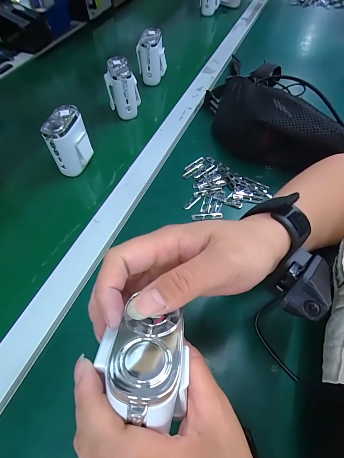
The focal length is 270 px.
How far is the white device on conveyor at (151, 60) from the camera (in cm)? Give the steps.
Opposite edges: (147, 28), (155, 85)
Physical span ≈ 12.1 cm
Apparent span = √((155 - 147)² + (85 - 28)²) = 58 px
Depth = focal length × physical span / apparent span = 270 × 12.1 / 58 = 56.3 cm
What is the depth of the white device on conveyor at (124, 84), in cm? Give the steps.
Opposite edges: (115, 56), (129, 119)
Physical span ≈ 12.0 cm
Apparent span = √((129 - 115)² + (119 - 56)²) = 65 px
Depth = focal length × physical span / apparent span = 270 × 12.0 / 65 = 49.8 cm
